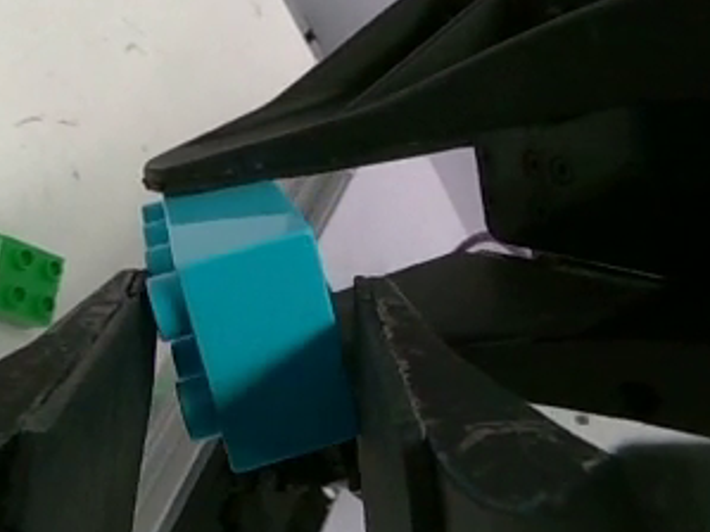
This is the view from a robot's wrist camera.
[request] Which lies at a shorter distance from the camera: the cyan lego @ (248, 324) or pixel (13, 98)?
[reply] the cyan lego @ (248, 324)
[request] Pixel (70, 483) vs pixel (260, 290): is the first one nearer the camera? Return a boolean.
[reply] true
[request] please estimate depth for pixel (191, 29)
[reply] 52.6 cm
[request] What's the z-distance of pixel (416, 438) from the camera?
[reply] 8.5 cm
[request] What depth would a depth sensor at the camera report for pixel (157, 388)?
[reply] 48.3 cm
